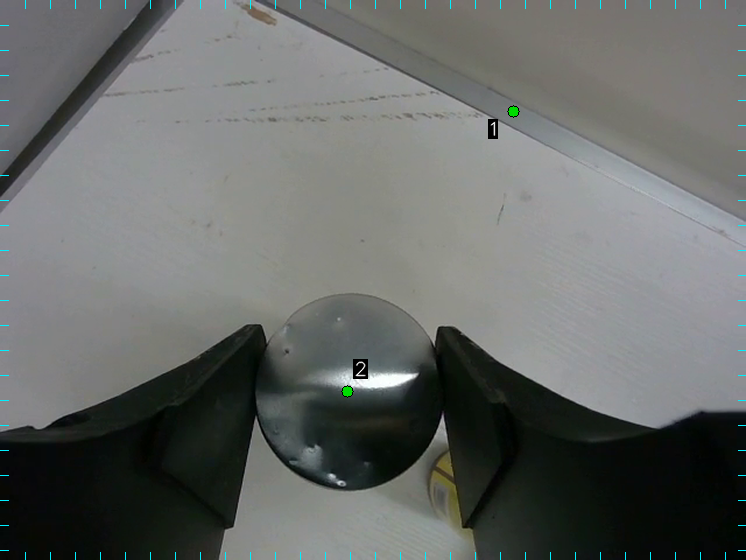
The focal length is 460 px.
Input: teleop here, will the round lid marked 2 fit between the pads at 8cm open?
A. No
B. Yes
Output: B
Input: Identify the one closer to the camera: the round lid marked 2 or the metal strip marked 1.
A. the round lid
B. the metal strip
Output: A
